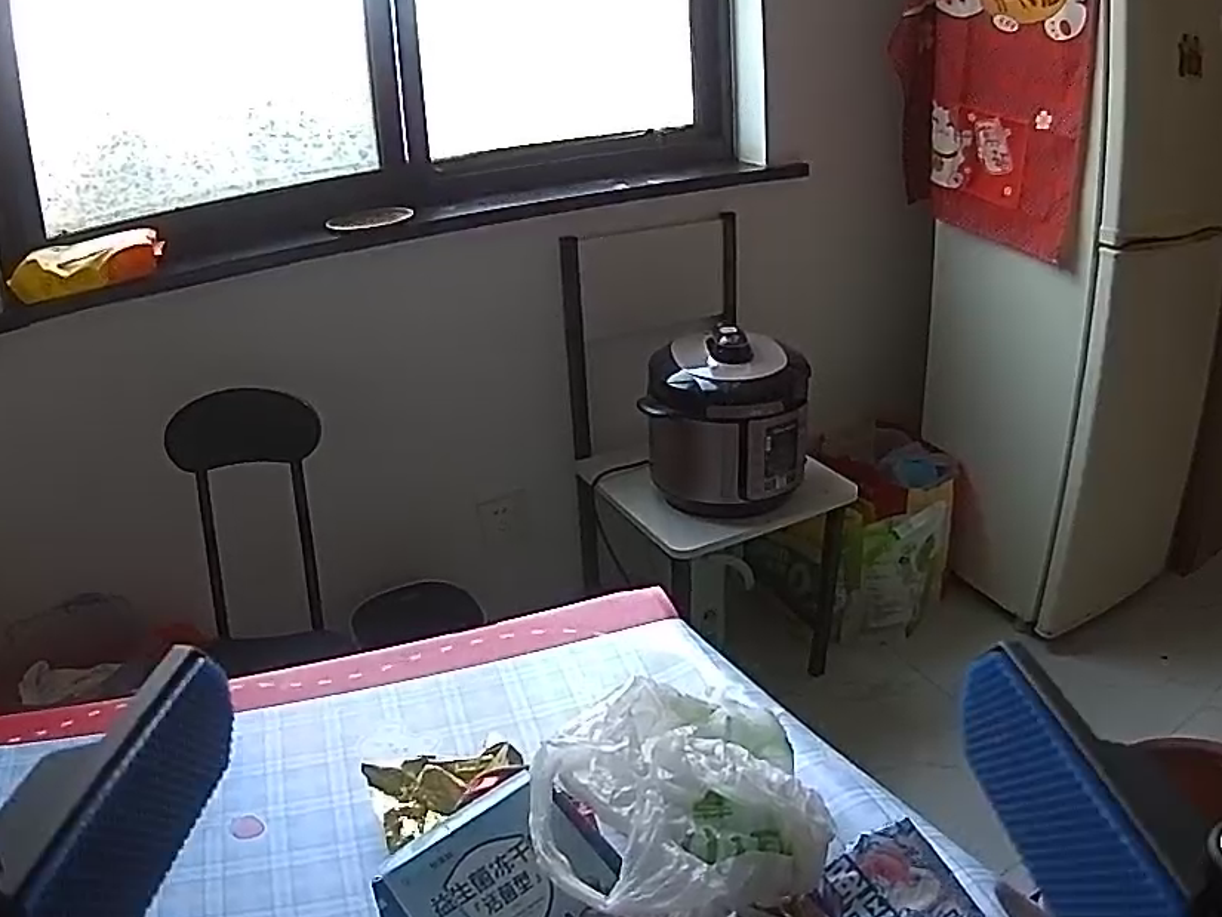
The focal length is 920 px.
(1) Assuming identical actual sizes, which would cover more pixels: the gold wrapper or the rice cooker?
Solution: The gold wrapper.
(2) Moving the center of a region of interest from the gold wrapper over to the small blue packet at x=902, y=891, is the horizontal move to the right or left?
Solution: Right.
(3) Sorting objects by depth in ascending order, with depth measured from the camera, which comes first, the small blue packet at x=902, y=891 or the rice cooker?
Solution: The small blue packet.
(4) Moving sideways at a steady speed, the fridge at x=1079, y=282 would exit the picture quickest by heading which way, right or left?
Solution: Right.
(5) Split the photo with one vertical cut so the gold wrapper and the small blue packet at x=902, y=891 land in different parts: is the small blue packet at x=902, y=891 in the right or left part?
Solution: Right.
